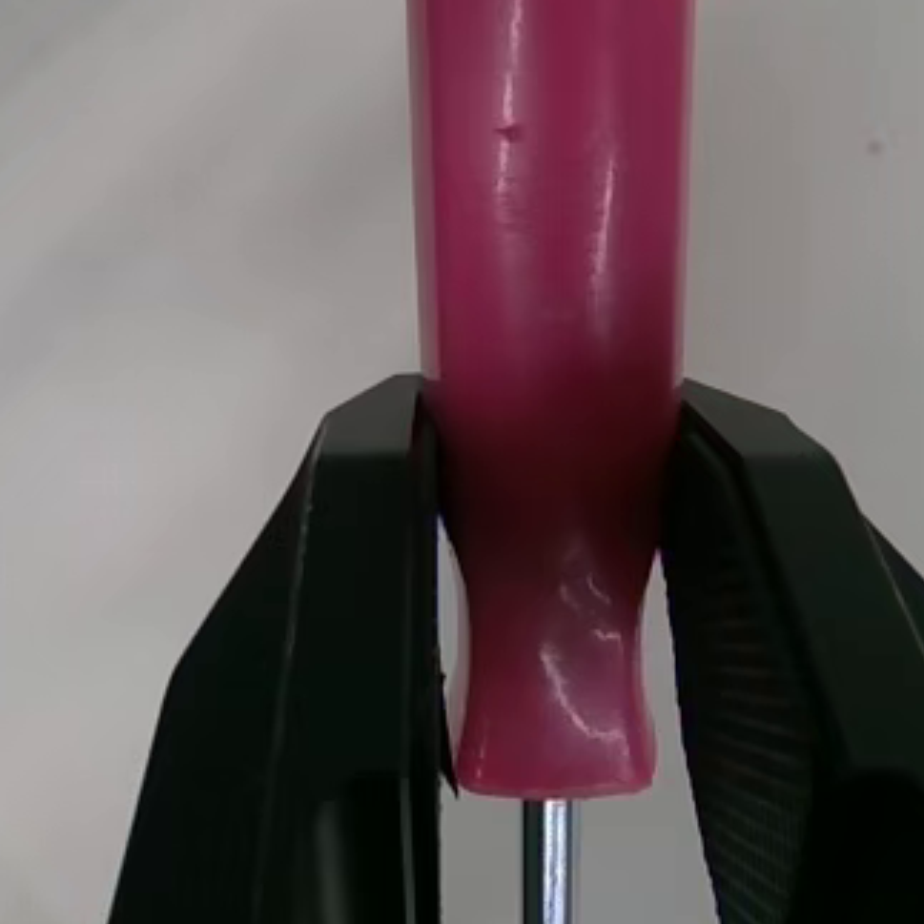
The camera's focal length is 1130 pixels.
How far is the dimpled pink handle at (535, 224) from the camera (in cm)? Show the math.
Actual size ≈ 2.0 cm
Edges: (419, 224), (682, 224)
Size in pixels = 682 − 419 = 263 px
Distance = focal length × actual size / size in pixels = 1130 × 2.0 / 263 = 8.6 cm
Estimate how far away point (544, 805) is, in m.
0.098
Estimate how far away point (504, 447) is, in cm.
8.8
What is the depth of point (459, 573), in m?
0.093
